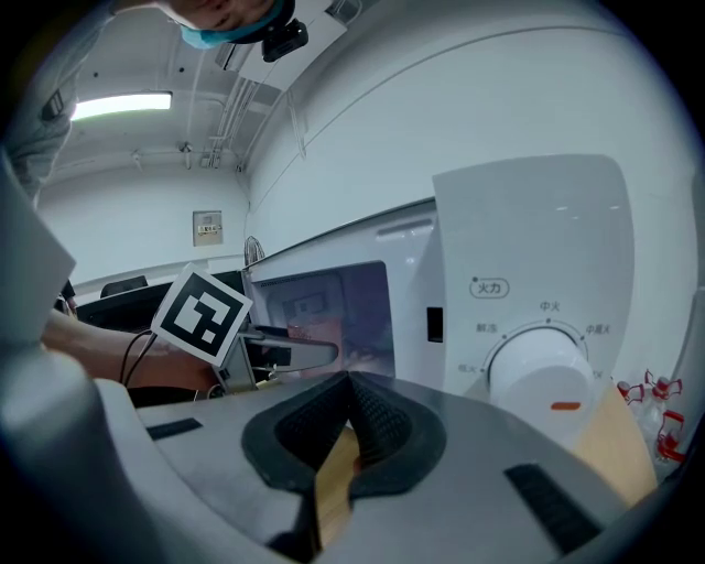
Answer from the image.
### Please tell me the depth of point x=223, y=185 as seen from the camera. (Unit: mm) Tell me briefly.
It's roughly 1982 mm from the lens.

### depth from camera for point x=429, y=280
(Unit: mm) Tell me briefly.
That's 95 mm.

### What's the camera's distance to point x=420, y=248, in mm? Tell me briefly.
Around 95 mm.

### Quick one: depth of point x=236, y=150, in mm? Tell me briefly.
The camera is 1797 mm from point x=236, y=150.

